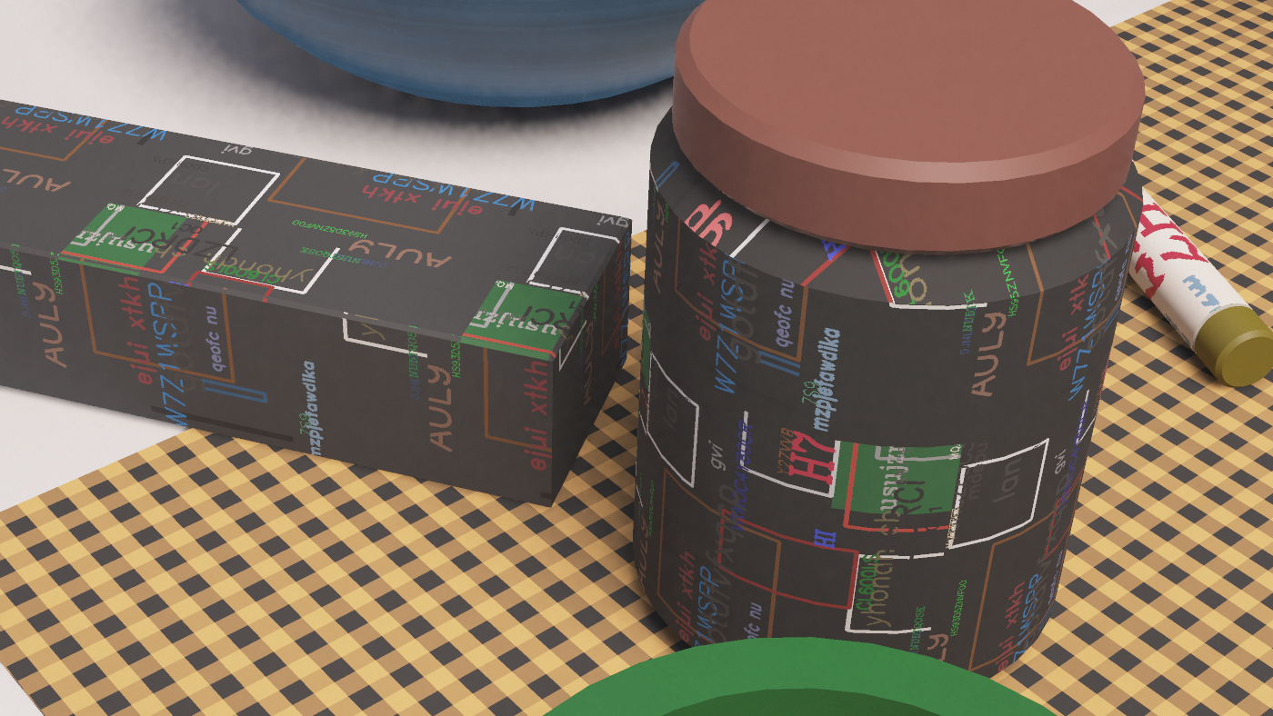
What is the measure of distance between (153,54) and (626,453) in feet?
0.654

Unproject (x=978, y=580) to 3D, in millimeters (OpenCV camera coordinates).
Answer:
(54, 35, 309)

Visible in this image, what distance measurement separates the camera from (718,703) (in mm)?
265

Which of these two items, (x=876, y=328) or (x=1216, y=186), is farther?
(x=1216, y=186)

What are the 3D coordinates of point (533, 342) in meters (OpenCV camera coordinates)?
(-0.018, -0.003, 0.349)

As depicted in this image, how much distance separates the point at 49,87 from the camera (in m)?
0.489

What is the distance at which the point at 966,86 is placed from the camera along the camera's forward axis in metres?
0.283

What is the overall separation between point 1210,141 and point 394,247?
22.3 cm

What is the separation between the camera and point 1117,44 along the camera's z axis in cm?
29.5

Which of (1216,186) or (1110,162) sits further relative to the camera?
(1216,186)

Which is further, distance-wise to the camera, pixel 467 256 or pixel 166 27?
pixel 166 27

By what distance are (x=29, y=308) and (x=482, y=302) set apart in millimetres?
89

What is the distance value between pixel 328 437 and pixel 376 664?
55mm

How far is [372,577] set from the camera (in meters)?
0.350

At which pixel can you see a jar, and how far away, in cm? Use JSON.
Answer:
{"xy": [879, 317], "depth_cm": 27.5}

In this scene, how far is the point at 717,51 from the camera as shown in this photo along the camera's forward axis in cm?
28.9

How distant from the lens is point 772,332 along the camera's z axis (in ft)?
0.930

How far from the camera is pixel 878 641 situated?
0.312 m
